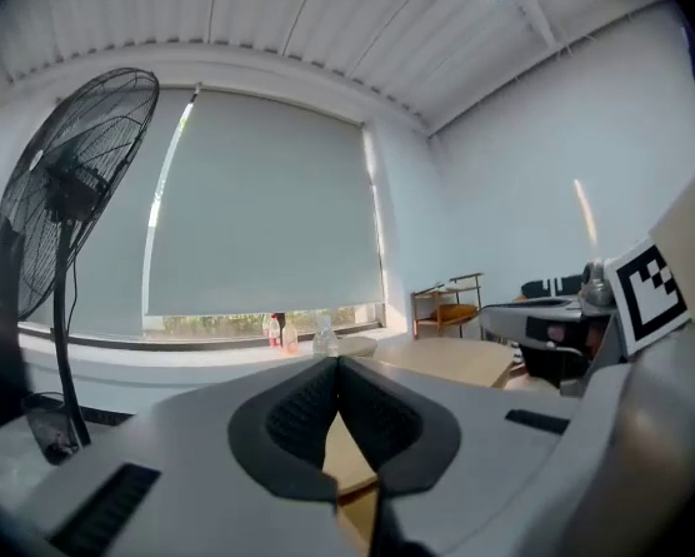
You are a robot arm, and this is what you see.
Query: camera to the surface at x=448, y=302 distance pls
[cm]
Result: 201.3 centimetres
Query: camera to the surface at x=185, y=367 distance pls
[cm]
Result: 81.9 centimetres
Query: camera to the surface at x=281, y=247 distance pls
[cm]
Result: 138.4 centimetres
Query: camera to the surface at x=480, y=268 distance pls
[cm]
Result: 210.4 centimetres
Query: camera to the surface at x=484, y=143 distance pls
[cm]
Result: 182.3 centimetres
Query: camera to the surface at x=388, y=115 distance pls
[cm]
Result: 198.4 centimetres
